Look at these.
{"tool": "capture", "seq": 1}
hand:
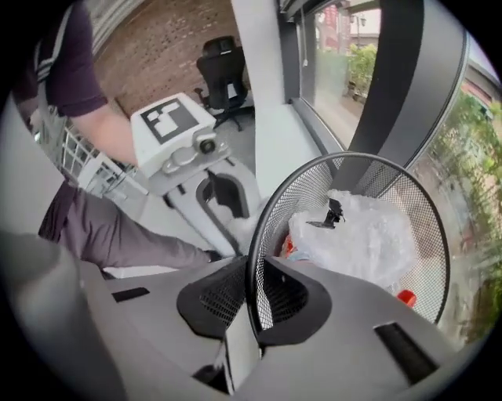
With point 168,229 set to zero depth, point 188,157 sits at -794 millimetres.
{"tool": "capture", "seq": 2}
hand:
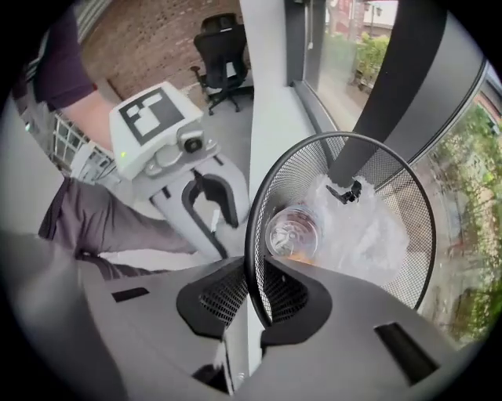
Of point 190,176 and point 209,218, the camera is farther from point 209,218.
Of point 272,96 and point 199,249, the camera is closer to point 199,249.
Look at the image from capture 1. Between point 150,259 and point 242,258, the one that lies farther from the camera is point 150,259.
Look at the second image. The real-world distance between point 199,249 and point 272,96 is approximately 814 millimetres.
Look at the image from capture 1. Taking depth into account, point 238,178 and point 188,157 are 60 millimetres apart.
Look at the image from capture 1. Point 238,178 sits 136 millimetres from the camera.
